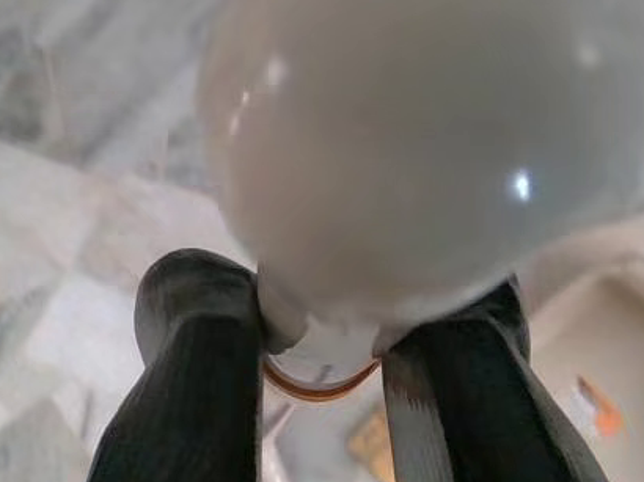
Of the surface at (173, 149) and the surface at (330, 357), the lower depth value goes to the surface at (330, 357).
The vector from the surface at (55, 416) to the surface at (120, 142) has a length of 0.42m.
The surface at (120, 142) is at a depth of 0.99m.
